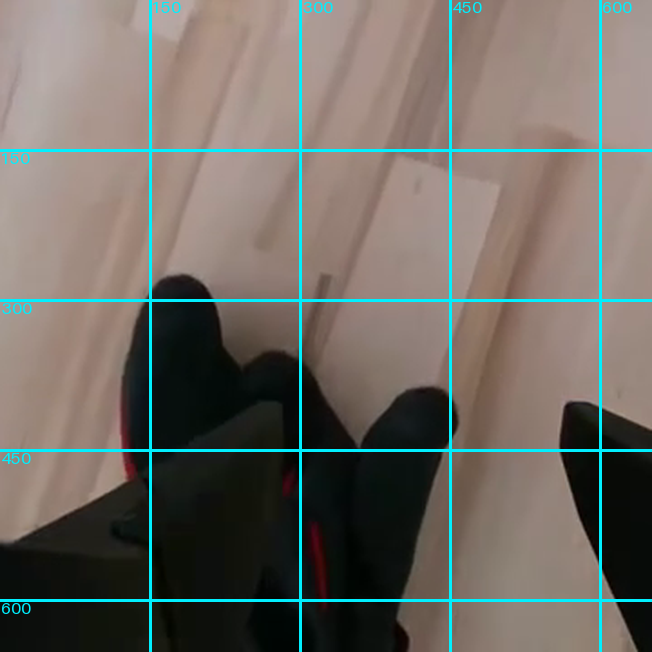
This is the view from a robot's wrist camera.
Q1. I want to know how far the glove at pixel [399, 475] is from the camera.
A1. I'd say 7 inches.

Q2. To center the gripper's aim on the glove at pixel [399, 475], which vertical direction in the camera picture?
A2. Down, in its own frame.

